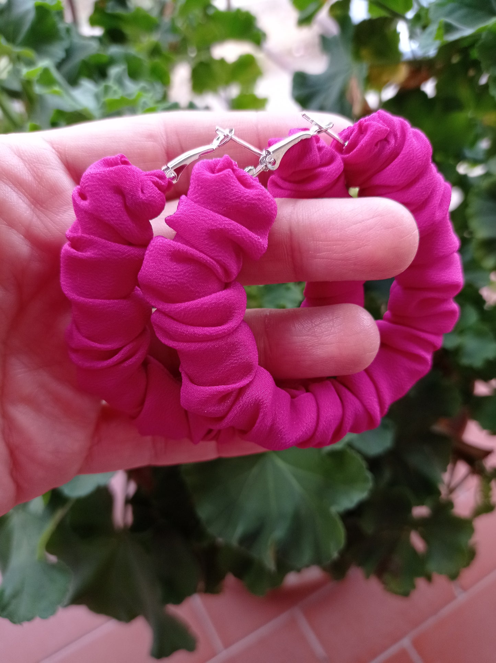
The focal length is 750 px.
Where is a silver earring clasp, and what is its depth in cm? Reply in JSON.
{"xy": [204, 150], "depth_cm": 14.3}
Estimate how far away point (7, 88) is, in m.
0.206
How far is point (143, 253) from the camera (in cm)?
13.7
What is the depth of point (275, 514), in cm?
18.9
